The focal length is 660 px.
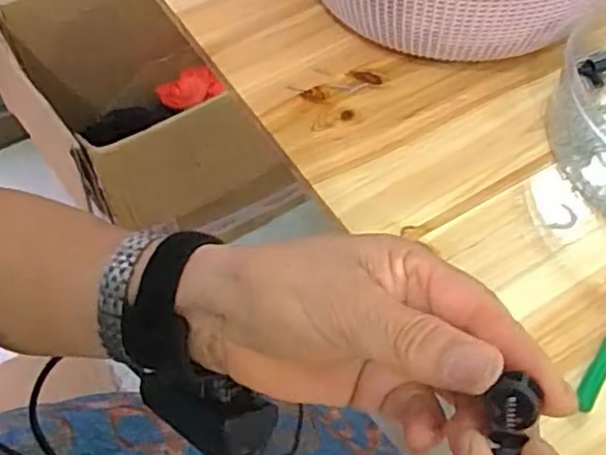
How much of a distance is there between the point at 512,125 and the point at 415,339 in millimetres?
266

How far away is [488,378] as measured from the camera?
0.678 feet

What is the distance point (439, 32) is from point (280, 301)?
26.8cm

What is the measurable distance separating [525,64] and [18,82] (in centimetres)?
83.3

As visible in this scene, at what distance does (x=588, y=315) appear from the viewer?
14.17 inches

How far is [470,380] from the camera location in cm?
20.9

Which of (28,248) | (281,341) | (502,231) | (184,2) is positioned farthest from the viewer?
(184,2)

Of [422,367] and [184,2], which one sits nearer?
[422,367]

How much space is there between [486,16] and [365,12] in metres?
0.09

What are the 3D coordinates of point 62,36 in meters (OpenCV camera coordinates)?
(-0.452, -0.359, 1.249)

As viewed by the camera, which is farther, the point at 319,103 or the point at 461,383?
the point at 319,103

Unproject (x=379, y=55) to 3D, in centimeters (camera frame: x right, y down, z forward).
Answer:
(5.6, -12.6, 48.7)

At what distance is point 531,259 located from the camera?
381mm

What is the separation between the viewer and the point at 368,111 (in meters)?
0.45

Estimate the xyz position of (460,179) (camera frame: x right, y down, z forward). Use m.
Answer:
(0.100, -0.030, 0.420)

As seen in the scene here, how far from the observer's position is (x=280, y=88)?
467mm

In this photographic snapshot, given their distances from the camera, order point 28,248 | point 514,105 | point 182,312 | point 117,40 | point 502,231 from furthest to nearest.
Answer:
point 117,40 > point 514,105 > point 502,231 > point 28,248 > point 182,312

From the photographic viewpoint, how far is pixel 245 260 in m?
0.26

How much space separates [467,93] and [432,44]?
42mm

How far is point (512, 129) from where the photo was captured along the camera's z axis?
44.2 centimetres

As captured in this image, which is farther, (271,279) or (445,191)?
(445,191)

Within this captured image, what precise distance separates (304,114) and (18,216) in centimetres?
19.8

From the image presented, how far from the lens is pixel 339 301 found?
0.24 metres
